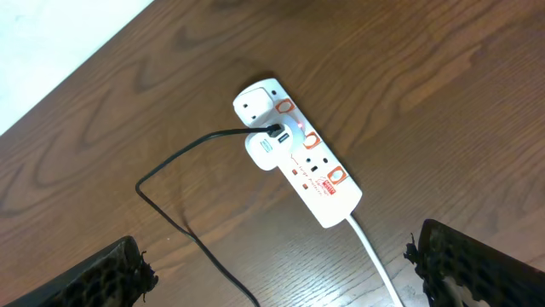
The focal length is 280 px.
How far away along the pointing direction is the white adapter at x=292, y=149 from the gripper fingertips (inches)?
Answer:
~9.0in
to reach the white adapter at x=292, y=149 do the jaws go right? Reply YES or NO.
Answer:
YES
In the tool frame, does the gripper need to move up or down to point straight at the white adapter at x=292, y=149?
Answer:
down
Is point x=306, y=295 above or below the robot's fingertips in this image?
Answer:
below
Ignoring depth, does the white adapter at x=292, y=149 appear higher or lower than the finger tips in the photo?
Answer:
higher
